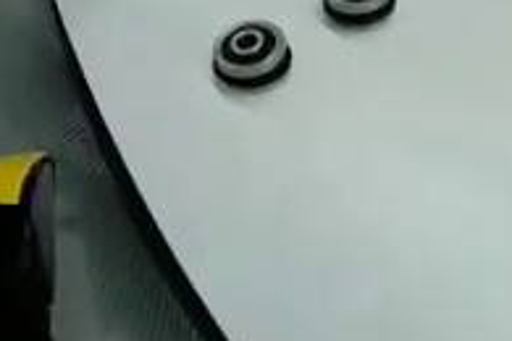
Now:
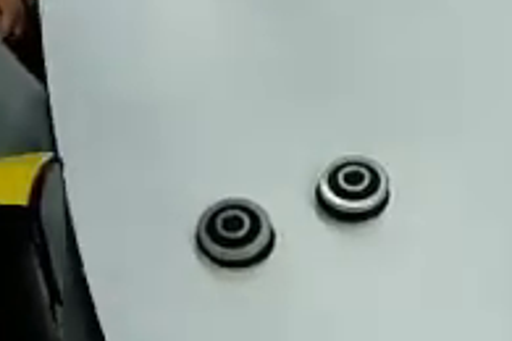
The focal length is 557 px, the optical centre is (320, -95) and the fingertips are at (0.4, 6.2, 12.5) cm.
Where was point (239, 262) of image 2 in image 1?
[256, 80]
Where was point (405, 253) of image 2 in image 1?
[420, 46]
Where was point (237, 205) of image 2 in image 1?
[249, 26]
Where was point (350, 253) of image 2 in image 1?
[365, 57]
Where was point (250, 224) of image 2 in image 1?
[264, 39]
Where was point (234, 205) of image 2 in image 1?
[246, 26]
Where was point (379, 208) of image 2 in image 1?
[387, 8]
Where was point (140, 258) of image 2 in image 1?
[158, 98]
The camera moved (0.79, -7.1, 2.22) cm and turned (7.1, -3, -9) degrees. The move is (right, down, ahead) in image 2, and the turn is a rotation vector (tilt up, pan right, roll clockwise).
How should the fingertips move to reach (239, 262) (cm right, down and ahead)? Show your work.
Same point in image 1: (256, 80)
Lens distortion: too large to triangulate
Depth ≈ 25.6 cm
Right of the camera ≈ -4.4 cm
Down from the camera ≈ 19.5 cm
From the fingertips = (right, down, depth) - fingertips = (-4.4, 19.5, 25.6) - (0.4, 6.2, 12.5) = (-4.8, 13.3, 13.1) cm
Between the fingers? no
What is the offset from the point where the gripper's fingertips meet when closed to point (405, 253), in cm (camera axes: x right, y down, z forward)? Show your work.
Same point in image 1: (420, 46)
Lens distortion: too large to triangulate
Depth ≈ 27.0 cm
Right of the camera ≈ 4.9 cm
Down from the camera ≈ 19.8 cm
From the fingertips = (right, down, depth) - fingertips = (4.9, 19.8, 27.0) - (0.4, 6.2, 12.5) = (4.5, 13.6, 14.5) cm
Between the fingers? no
